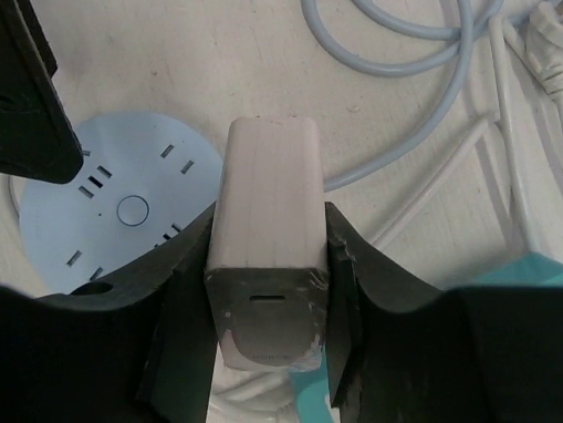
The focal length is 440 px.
<question>The white adapter near 267,262: how long? Tell me briefly.</question>
<answer>Best guess, 7.1cm.</answer>
<question>Please check if the white adapter near 267,262's width goes beyond 6cm.</question>
<answer>no</answer>
<question>If I'm looking through this camera, how far away is the white adapter near 267,262? Tell me briefly.</question>
<answer>Close to 9.8cm.</answer>
